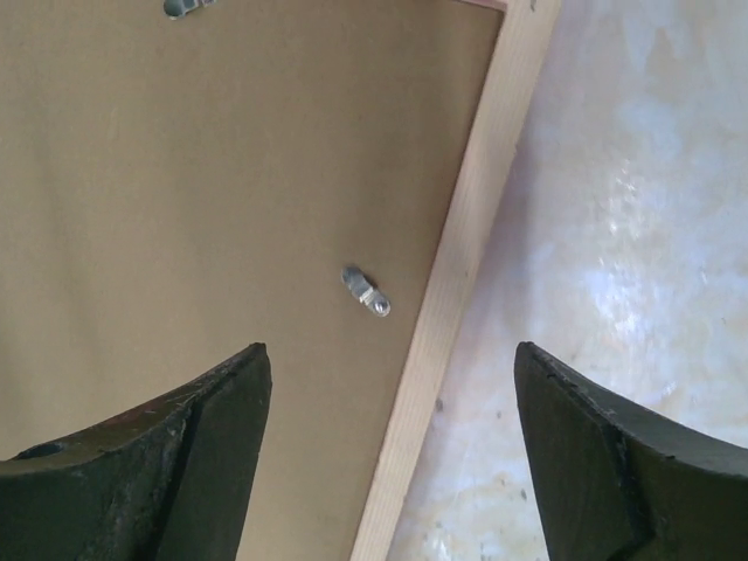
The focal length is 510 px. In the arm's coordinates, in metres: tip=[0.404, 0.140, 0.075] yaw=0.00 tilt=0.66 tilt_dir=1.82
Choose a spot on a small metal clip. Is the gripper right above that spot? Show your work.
Small metal clip: at (359, 285)
Going straight down, the gripper lands at: (421, 302)
Gap right in the image ≈ -0.025 m
Gap up in the image ≈ 0.006 m
Image right, in the arm's axes = (cos(yaw), sin(yaw)) = (cos(0.00), sin(0.00)) = (1.000, 0.000)
Image up, in the arm's axes = (-sin(yaw), cos(yaw)) = (0.000, 1.000)
Move = gap right × image right + gap up × image up = -0.025 × (1.000, 0.000) + 0.006 × (0.000, 1.000) = (-0.025, 0.006) m
Target = tip + move = (0.404, 0.140) + (-0.025, 0.006) = (0.379, 0.146) m
Length of the move = √((-0.025)² + 0.006²) = 0.026 m
Lined up (within 0.02 m)? 0.026 ≥ 0.02, so no
